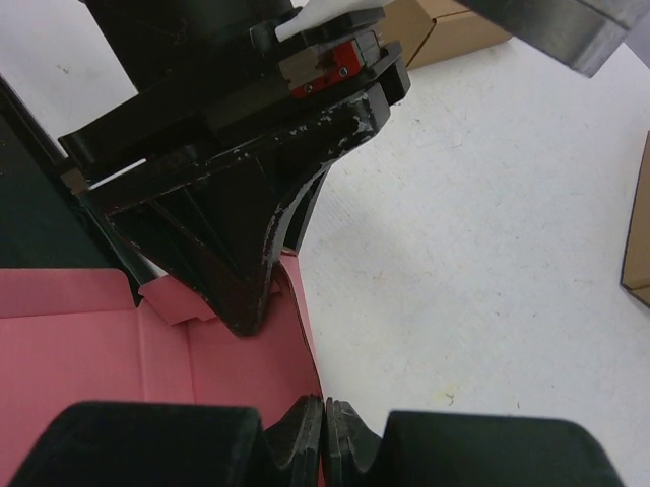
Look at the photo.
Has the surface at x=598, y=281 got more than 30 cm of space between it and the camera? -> yes
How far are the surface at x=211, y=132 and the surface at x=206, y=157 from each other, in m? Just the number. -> 0.007
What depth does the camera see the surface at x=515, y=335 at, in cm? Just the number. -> 32.1
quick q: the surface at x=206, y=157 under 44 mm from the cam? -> no
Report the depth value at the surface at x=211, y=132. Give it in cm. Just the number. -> 10.4
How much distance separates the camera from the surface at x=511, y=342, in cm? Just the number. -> 31.7
